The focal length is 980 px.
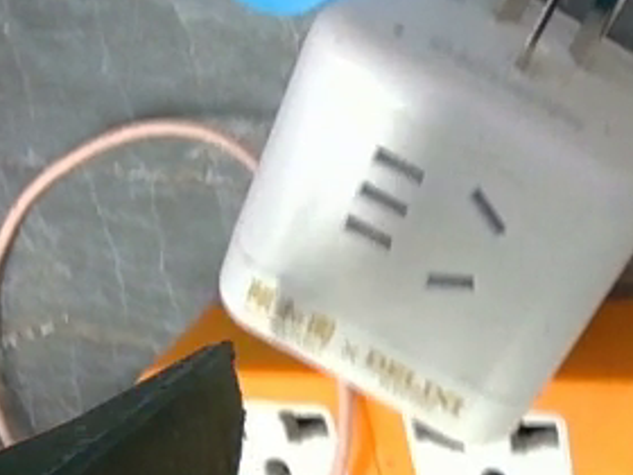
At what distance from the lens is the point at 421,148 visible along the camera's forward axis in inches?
5.48

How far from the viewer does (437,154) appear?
13.9cm

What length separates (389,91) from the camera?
138 mm

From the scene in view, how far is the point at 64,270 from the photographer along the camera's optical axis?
261mm

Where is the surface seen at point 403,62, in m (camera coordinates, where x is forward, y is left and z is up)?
(0.138, -0.013, 0.024)

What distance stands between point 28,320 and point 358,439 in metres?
0.109

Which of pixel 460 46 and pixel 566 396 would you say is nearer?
pixel 460 46

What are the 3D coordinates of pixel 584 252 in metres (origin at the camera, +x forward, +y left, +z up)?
(0.137, -0.039, -0.002)

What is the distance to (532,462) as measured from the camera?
189 millimetres

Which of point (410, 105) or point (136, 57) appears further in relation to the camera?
point (136, 57)

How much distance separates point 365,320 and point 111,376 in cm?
13.3

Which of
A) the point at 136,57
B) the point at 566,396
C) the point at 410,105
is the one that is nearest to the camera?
the point at 410,105

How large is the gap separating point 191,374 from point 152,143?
107 millimetres

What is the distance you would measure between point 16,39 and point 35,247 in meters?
0.053

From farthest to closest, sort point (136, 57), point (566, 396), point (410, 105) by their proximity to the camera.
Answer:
point (136, 57)
point (566, 396)
point (410, 105)

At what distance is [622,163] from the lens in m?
0.134

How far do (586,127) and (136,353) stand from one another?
0.518ft

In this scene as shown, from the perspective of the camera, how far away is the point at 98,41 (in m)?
0.225

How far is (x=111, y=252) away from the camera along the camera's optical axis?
9.92 inches

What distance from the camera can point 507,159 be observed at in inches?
5.32

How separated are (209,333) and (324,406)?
3.8 cm

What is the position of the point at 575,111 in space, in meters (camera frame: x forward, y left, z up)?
(0.141, -0.038, 0.019)
